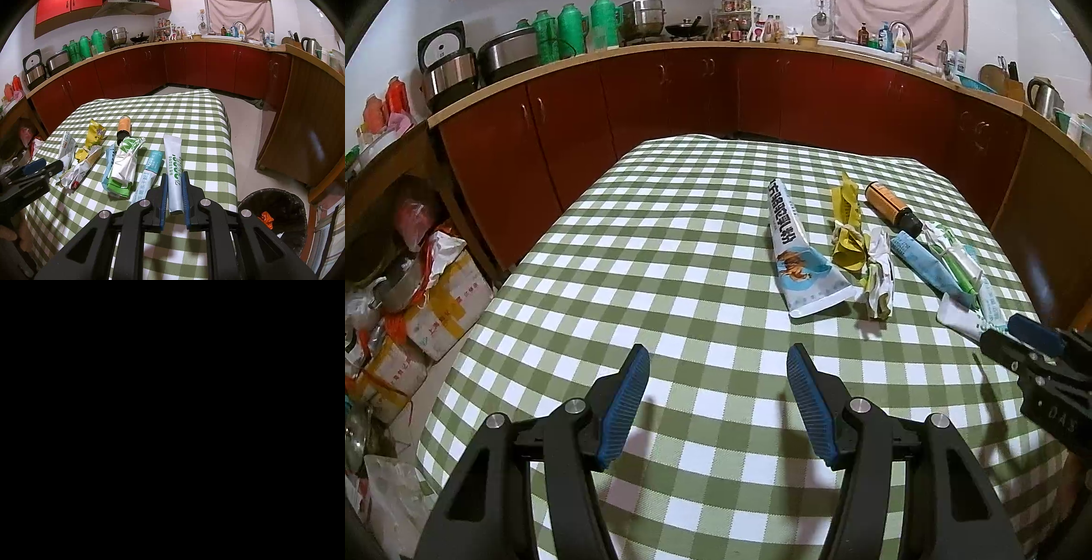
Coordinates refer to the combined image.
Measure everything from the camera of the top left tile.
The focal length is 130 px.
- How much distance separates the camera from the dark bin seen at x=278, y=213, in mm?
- The dark bin seen at x=278, y=213 sits about 221 millimeters away.
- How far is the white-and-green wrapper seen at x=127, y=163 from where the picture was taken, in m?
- I'd estimate 0.150 meters.
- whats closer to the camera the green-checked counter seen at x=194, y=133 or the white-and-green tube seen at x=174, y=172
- The nearer one is the white-and-green tube.
